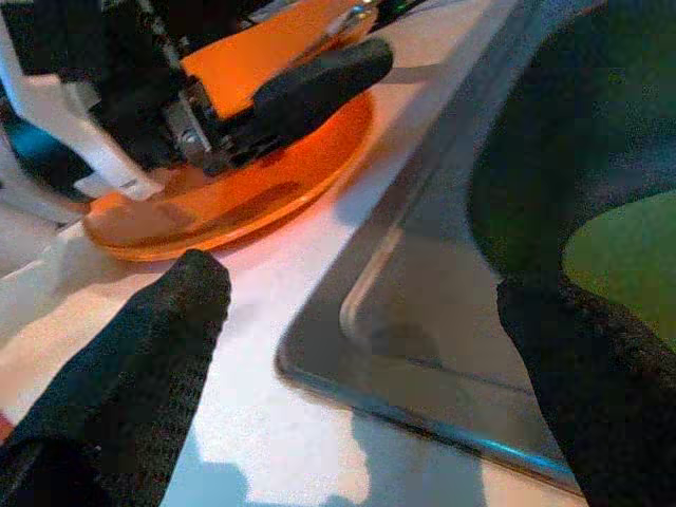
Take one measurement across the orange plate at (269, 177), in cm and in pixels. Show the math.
True size ≈ 17.3 cm
Endpoints: (100, 245), (363, 141)
Size in the image = √((363 − 100)² + (245 − 141)²) = 283 px
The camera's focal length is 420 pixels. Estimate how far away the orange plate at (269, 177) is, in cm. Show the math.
Distance from the camera = focal length × true size / size in the image = 420 × 17.3 / 283 = 25.7 cm
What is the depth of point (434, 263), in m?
0.171
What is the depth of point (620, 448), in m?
0.064
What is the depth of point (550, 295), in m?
0.082
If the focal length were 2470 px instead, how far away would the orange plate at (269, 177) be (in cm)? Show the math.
Distance from the camera = focal length × true size / size in the image = 2470 × 17.3 / 283 = 151.0 cm
